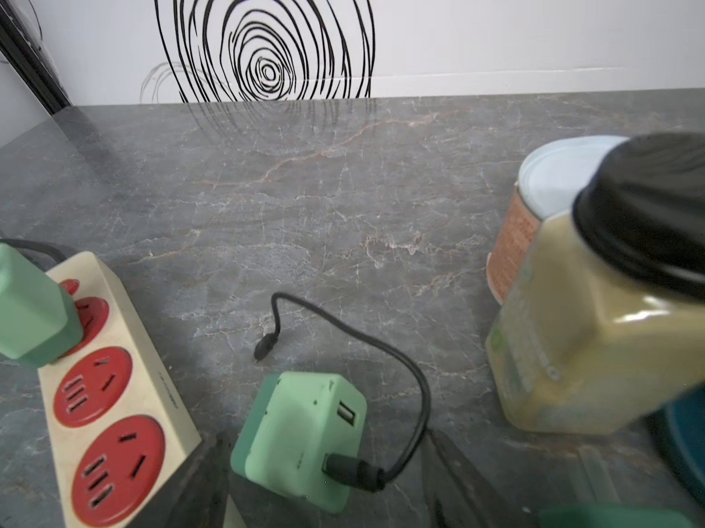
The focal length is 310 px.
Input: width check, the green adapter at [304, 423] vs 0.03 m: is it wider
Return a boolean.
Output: True
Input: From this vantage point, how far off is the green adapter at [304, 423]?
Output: 0.113 m
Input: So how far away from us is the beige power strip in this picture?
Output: 0.126 m
